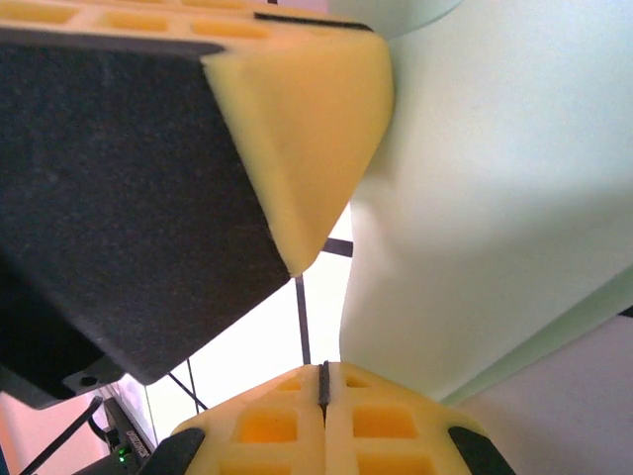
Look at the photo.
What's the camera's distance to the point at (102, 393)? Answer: Around 41.3 cm.
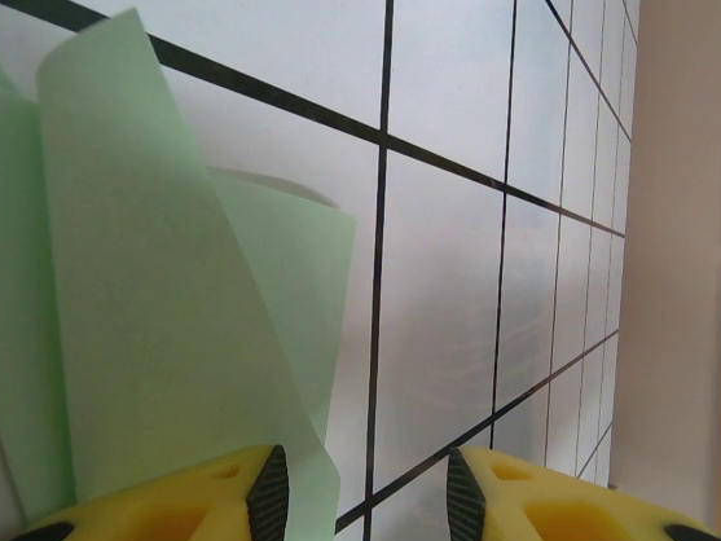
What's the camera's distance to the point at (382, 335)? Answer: Around 14.2 cm.
